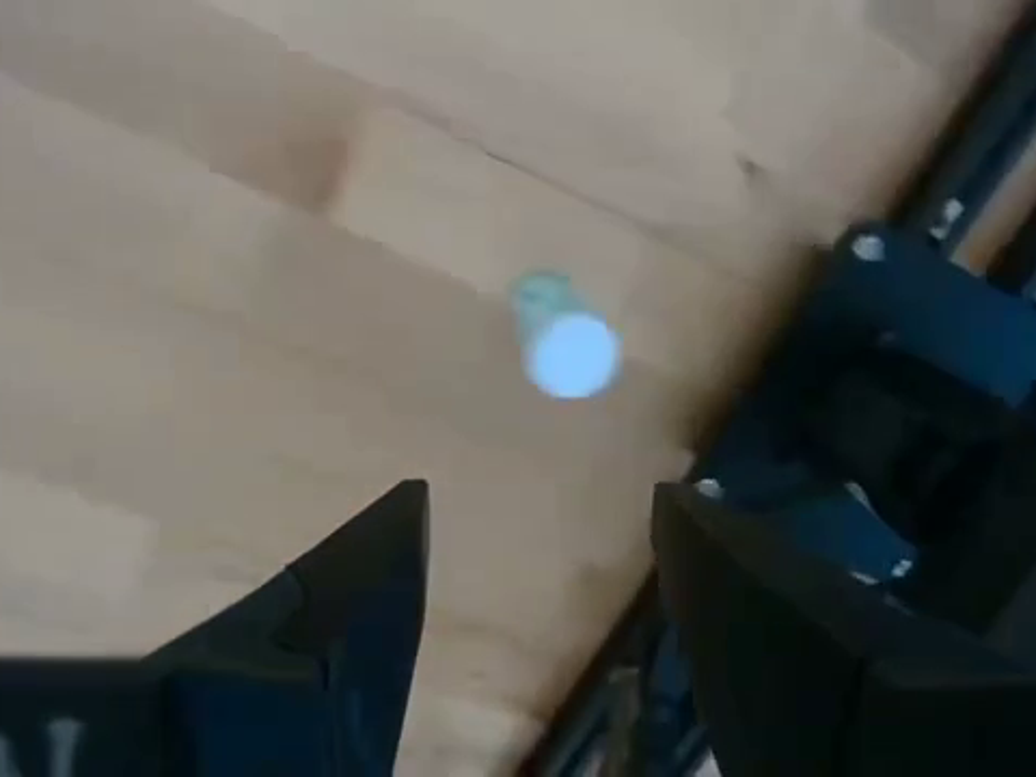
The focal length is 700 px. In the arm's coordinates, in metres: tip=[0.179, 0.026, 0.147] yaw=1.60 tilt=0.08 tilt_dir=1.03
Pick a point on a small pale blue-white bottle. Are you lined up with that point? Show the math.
Small pale blue-white bottle: at (568, 342)
Where the gripper would land: (487, 262)
Error right in the image ~ 0.021 m
Error up in the image ~ -0.011 m
Image right, in the arm's axes = (cos(yaw), sin(yaw)) = (cos(1.60), sin(1.60)) = (-0.029, 1.000)
Image up, in the arm's axes = (-sin(yaw), cos(yaw)) = (-1.000, -0.029)
Move = error right * image right + error up * image up = 0.021 * (-0.029, 1.000) + (-0.011) * (-1.000, -0.029) = (0.010, 0.021) m
Goal = tip + move = (0.179, 0.026) + (0.010, 0.021) = (0.189, 0.047) m
Length of the move = sqrt(0.010**2 + 0.021**2) = 0.023 m
Lined up (within 0.02 m)? 0.023 >= 0.02, so no
